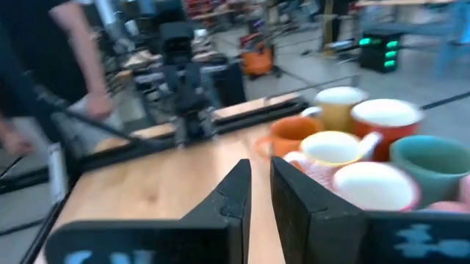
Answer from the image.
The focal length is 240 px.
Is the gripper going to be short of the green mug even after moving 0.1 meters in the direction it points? yes
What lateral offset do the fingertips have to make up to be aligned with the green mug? right 0.270 meters
